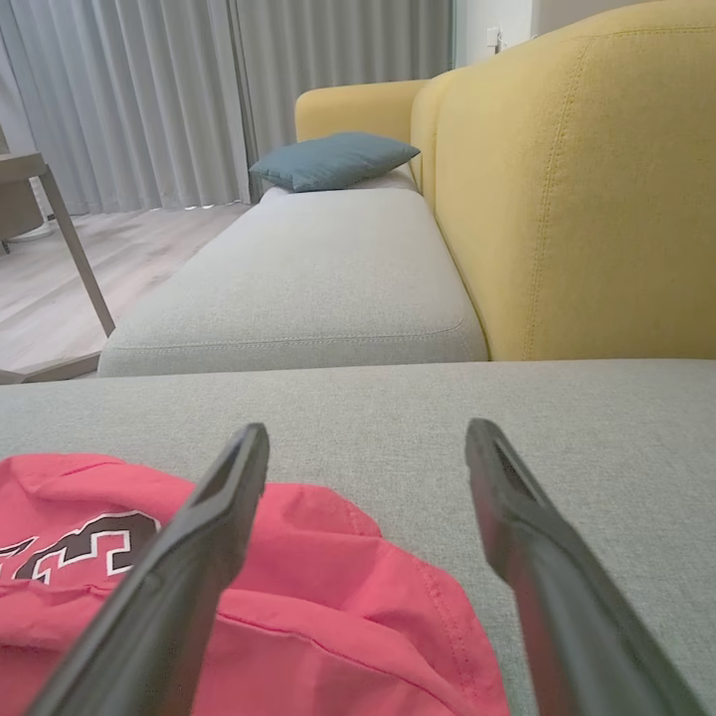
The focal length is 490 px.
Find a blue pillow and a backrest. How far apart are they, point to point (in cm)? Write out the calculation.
Blue pillow: at (316, 165), depth: about 161.0 cm
Backrest: at (626, 155), depth: about 47.5 cm
Difference in the image plane: about 66.5 cm
Depth difference = 161.0 - 47.5 = 113.5 cm
Straight-line distance = sqrt(difference in the image plane^2 + depth difference^2) = sqrt(66.5^2 + 113.5^2) = 131.5 cm
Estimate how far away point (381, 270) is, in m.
0.796
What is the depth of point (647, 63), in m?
0.443
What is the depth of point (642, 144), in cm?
46.8
